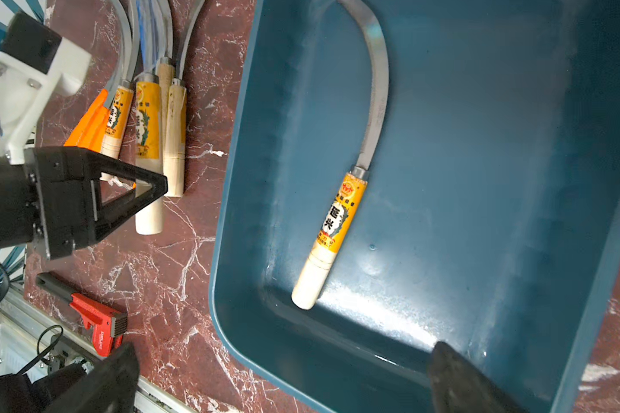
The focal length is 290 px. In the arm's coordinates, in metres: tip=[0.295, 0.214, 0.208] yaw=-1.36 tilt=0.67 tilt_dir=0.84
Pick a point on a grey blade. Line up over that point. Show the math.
Grey blade: pixel (355, 6)
Going straight down, the gripper lands at: (371, 262)
Error right in the image ≈ -0.007 m
Error up in the image ≈ 0.218 m
Image right, in the arm's axes = (cos(yaw), sin(yaw)) = (cos(-1.36), sin(-1.36)) = (0.209, -0.978)
Image up, in the arm's axes = (-sin(yaw), cos(yaw)) = (0.978, 0.209)
Move = error right · image right + error up · image up = -0.007 · (0.209, -0.978) + 0.218 · (0.978, 0.209) = (0.212, 0.052) m
Goal = tip + move = (0.295, 0.214) + (0.212, 0.052) = (0.507, 0.266) m
Distance to move = √(0.212² + 0.052²) = 0.218 m
Lined up before moving (within 0.02 m)? 0.218 ≥ 0.02, so no
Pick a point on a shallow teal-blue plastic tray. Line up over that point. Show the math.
Shallow teal-blue plastic tray: pixel (534, 31)
Going straight down, the gripper lands at: (371, 262)
Error right in the image ≈ 0.122 m
Error up in the image ≈ 0.169 m
Image right, in the arm's axes = (cos(yaw), sin(yaw)) = (cos(-1.36), sin(-1.36)) = (0.209, -0.978)
Image up, in the arm's axes = (-sin(yaw), cos(yaw)) = (0.978, 0.209)
Move = error right · image right + error up · image up = 0.122 · (0.209, -0.978) + 0.169 · (0.978, 0.209) = (0.191, -0.084) m
Goal = tip + move = (0.295, 0.214) + (0.191, -0.084) = (0.486, 0.130) m
Distance to move = √(0.191² + (-0.084)²) = 0.209 m
Lined up before moving (within 0.02 m)? 0.209 ≥ 0.02, so no
